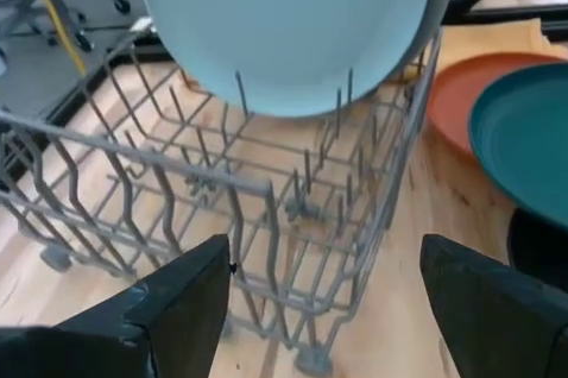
Query: Estimate the vertical offset, in the gripper's frame, from the end-effector axis to the pale blue plate at (283, 30).
Result: 0.073 m up
Query: Tell me the sideways distance I'd have to cover to line up with the pale blue plate at (283, 30).
Result: 0.025 m to the left
Query: Robot self-check: advance 0.14 m in gripper direction; still short of the pale blue plate at (283, 30)?
Result: yes
